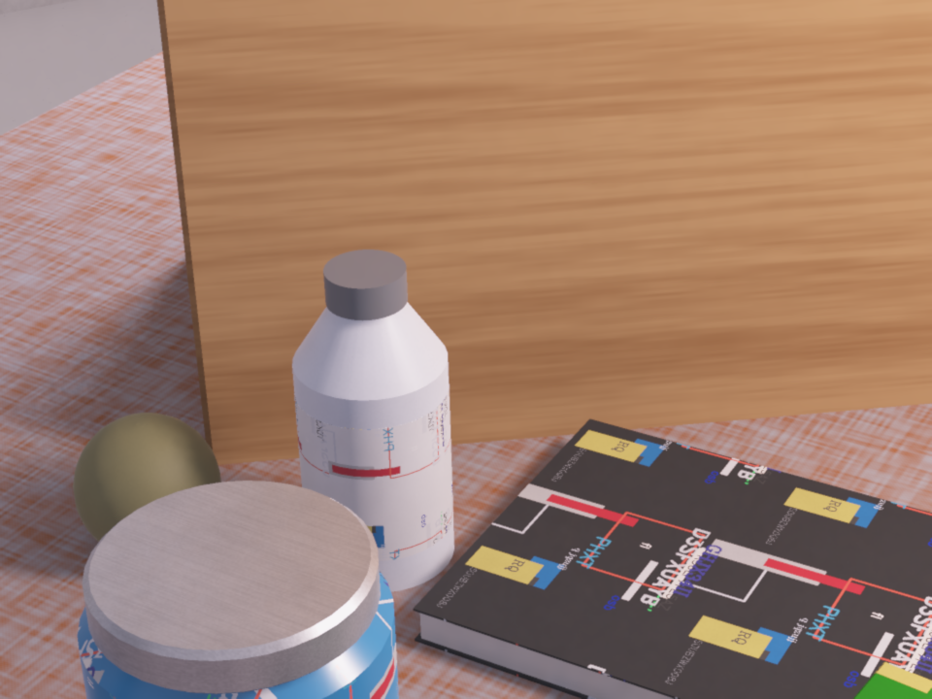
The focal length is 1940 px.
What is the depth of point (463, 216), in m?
0.77
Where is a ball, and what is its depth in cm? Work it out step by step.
Pixel: (138, 467)
Endpoints: (75, 496), (200, 435)
Span in pixels = √((200 − 75)² + (496 − 435)²) = 139 px
True span ≈ 5.2 cm
Distance from the camera = focal length × true span ÷ span in pixels = 1940 × 5.2 ÷ 139 = 72.6 cm
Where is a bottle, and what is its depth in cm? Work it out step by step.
Pixel: (379, 415)
Endpoints: (297, 425), (449, 416)
Span in pixels = √((449 − 297)² + (425 − 416)²) = 152 px
True span ≈ 5.6 cm
Distance from the camera = focal length × true span ÷ span in pixels = 1940 × 5.6 ÷ 152 = 71.5 cm
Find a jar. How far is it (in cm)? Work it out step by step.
Pixel: (238, 600)
Endpoints: (83, 589), (389, 589)
Span in pixels = 389 − 83 = 306 px
True span ≈ 8.7 cm
Distance from the camera = focal length × true span ÷ span in pixels = 1940 × 8.7 ÷ 306 = 55.2 cm
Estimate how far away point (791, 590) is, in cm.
71.0
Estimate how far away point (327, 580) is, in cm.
53.5
